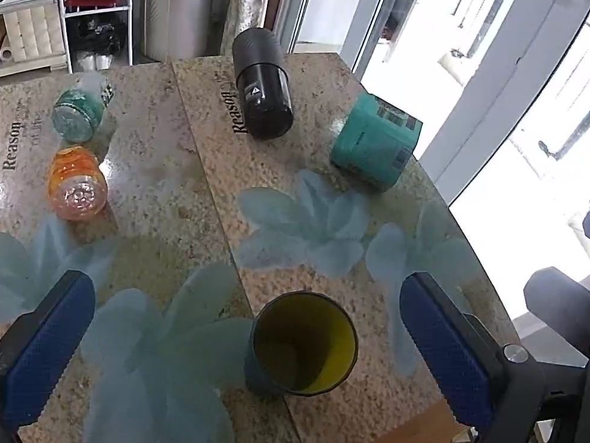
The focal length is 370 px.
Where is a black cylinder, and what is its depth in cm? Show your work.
Location: (261, 84)
Edge pixels: (236, 88), (288, 78)
Size in pixels = √((288 - 236)² + (88 - 78)²) = 53 px
Real size ≈ 7.2 cm
Distance from the camera = focal length × real size / size in pixels = 370 × 7.2 / 53 = 50.3 cm
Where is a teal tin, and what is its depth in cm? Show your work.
Location: (374, 141)
Edge pixels: (343, 124), (409, 161)
Size in pixels = √((409 - 343)² + (161 - 124)²) = 76 px
Real size ≈ 9.2 cm
Distance from the camera = focal length × real size / size in pixels = 370 × 9.2 / 76 = 44.8 cm
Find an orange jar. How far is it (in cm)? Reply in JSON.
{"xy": [76, 182], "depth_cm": 33.9}
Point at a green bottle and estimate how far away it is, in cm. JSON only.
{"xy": [79, 111], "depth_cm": 39.8}
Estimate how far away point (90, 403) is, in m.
0.257
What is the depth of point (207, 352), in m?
0.312
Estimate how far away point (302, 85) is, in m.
0.597
